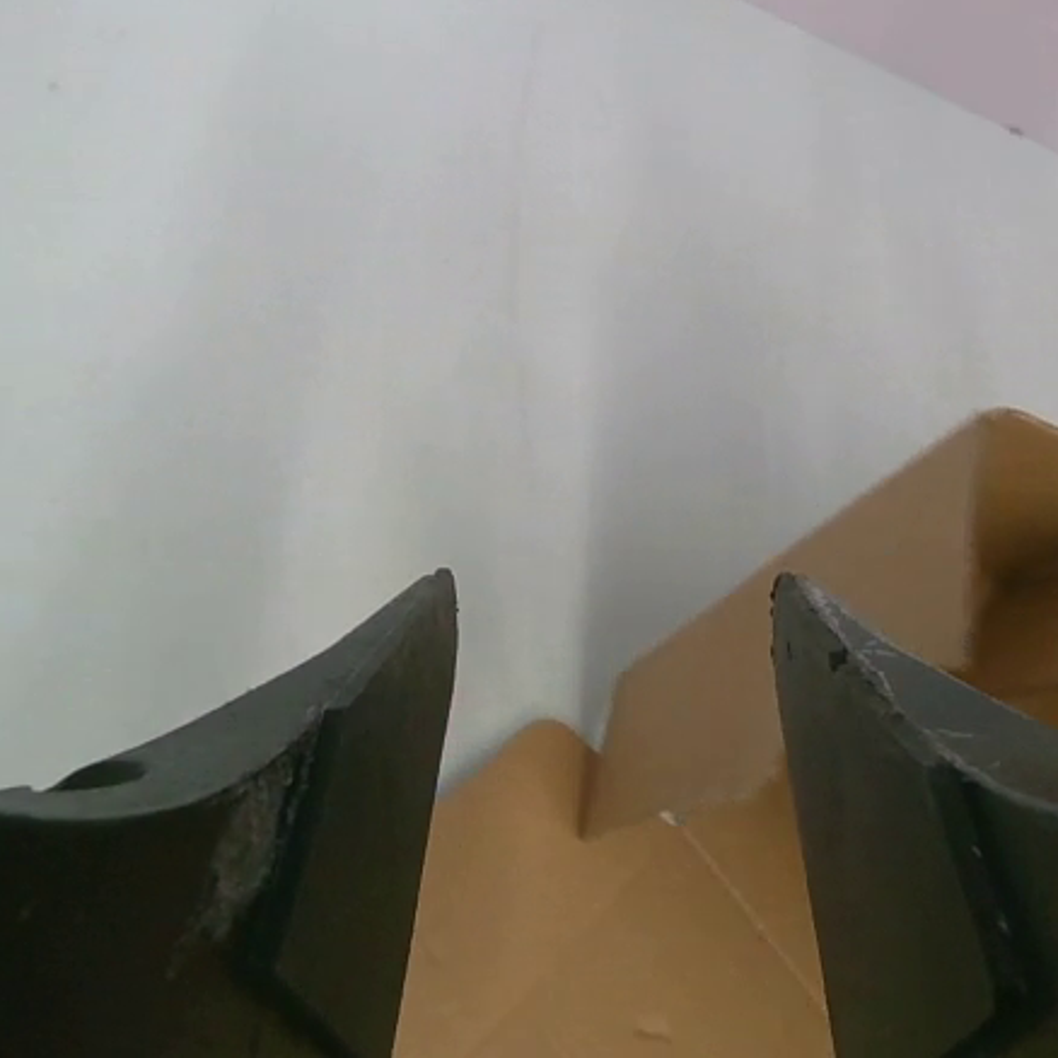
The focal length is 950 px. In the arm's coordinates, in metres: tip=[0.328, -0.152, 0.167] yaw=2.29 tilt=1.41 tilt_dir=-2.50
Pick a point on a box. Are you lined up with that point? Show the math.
Box: pixel (617, 894)
Spot straight below the gripper: (376, 792)
Offset right in the picture: about 0.078 m
Offset up in the picture: about -0.025 m
Picture right, in the arm's axes = (cos(yaw), sin(yaw)) = (cos(2.29), sin(2.29)) = (-0.659, 0.752)
Picture up, in the arm's axes = (-sin(yaw), cos(yaw)) = (-0.752, -0.659)
Move = offset right * picture right + offset up * picture up = 0.078 * (-0.659, 0.752) + (-0.025) * (-0.752, -0.659) = (-0.033, 0.075) m
Target = tip + move = (0.328, -0.152) + (-0.033, 0.075) = (0.295, -0.077) m
Distance to move = sqrt((-0.033)^2 + 0.075^2) = 0.082 m
Lined up (within 0.02 m)? 0.082 >= 0.02, so no
